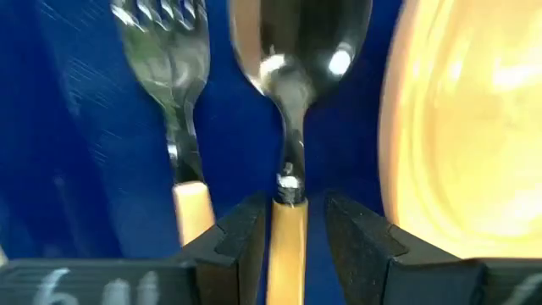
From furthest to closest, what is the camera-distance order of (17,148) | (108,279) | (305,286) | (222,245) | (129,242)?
1. (305,286)
2. (129,242)
3. (17,148)
4. (222,245)
5. (108,279)

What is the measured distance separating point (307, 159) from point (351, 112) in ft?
0.08

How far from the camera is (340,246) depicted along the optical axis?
0.09 m

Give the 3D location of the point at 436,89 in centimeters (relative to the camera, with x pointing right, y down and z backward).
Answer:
(6.0, -2.4, -9.9)

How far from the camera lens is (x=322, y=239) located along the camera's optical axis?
128mm

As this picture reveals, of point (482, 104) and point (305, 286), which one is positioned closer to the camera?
point (482, 104)

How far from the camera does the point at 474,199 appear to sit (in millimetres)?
127

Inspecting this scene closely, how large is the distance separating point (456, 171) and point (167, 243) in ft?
0.41

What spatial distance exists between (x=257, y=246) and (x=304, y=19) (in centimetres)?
7.2

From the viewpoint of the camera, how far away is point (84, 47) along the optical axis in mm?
80

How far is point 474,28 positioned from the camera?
0.322 feet

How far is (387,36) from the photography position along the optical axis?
100 millimetres

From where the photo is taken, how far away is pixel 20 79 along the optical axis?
77 mm

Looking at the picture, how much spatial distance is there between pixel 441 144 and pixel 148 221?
11.9 cm

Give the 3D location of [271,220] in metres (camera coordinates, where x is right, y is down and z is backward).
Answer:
(-0.001, 0.027, -0.114)

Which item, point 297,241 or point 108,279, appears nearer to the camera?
point 108,279

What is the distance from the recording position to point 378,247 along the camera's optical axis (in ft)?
0.21
